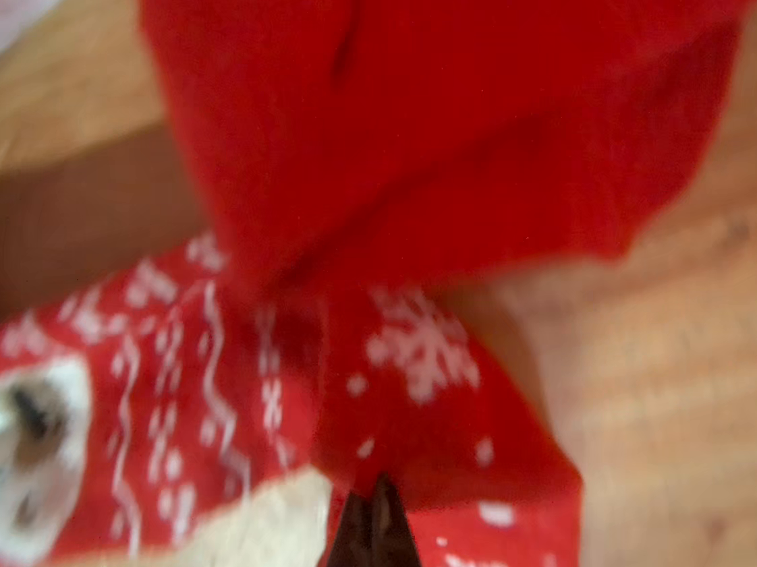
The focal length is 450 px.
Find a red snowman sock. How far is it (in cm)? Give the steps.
Pixel: (174, 420)
Endpoints: (155, 549), (209, 234)
Size in pixels = sqrt((209 - 155)^2 + (549 - 234)^2) = 320 px
Real size ≈ 8.7 cm
Distance = focal length * real size / size in pixels = 450 * 8.7 / 320 = 12.2 cm
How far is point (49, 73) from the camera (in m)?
0.108
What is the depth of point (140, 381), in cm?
11.8
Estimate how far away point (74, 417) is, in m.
0.122
